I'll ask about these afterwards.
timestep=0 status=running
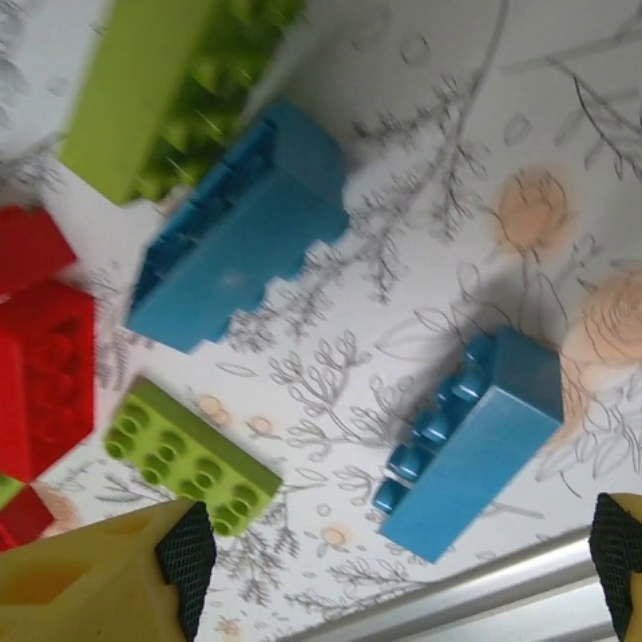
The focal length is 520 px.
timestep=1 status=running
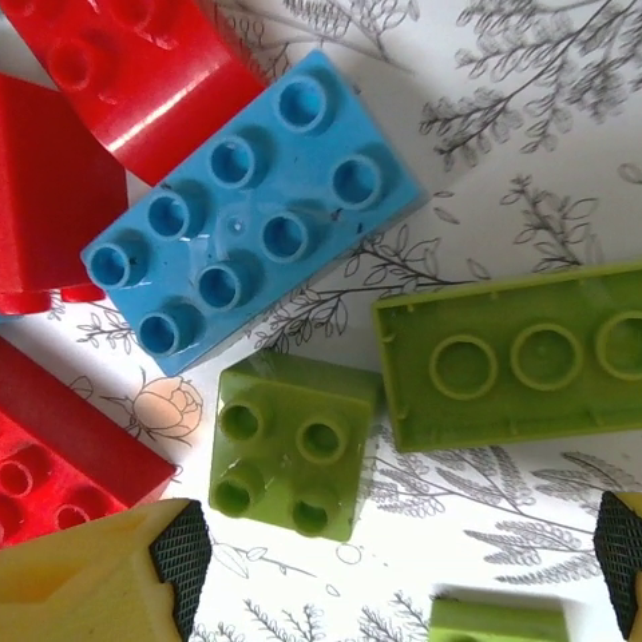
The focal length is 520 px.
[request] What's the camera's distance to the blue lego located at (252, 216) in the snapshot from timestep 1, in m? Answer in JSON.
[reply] {"result_m": 0.097}
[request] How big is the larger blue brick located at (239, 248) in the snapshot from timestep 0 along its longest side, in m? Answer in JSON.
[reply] {"result_m": 0.069}
